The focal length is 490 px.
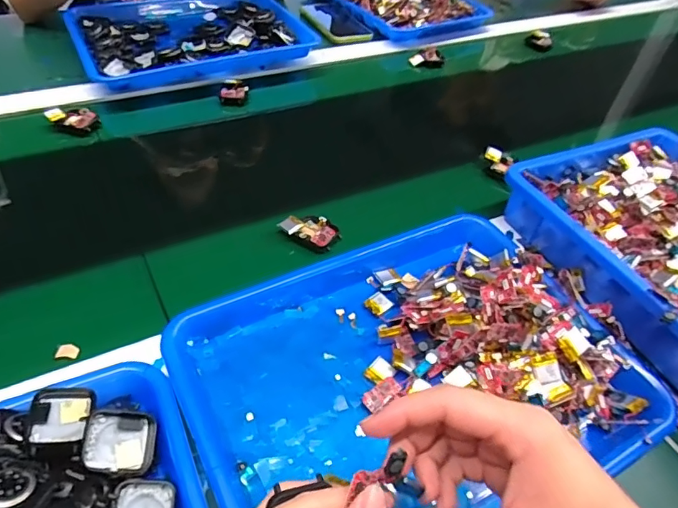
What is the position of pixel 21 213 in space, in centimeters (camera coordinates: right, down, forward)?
(-91.2, -11.5, 138.9)

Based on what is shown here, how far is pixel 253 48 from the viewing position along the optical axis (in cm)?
72.5

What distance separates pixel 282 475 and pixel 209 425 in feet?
0.194

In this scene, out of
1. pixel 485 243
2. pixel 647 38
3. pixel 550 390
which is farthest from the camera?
pixel 647 38

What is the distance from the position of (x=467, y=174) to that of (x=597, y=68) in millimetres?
910

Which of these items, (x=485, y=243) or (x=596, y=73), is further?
(x=596, y=73)

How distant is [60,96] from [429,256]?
493 mm

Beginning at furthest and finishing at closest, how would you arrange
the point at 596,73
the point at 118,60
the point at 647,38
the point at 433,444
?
the point at 596,73 > the point at 647,38 > the point at 118,60 > the point at 433,444

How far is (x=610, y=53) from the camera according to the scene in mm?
1238

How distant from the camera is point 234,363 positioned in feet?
1.248

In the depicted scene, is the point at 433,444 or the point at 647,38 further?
the point at 647,38

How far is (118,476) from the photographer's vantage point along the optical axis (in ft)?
0.973

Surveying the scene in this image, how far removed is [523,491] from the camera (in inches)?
8.65

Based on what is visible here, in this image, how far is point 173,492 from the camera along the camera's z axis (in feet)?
0.966

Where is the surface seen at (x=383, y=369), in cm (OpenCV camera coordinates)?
(3.5, 9.2, 39.0)

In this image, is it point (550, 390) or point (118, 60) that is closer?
point (550, 390)

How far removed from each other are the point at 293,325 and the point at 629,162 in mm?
404

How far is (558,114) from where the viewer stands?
1.415 meters

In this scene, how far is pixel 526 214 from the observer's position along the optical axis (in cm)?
50.1

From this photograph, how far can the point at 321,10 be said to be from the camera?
3.067 feet

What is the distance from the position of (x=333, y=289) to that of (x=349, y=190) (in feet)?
2.186

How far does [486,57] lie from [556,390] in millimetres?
1284

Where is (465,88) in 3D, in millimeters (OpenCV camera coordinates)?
(336, -441, 1306)
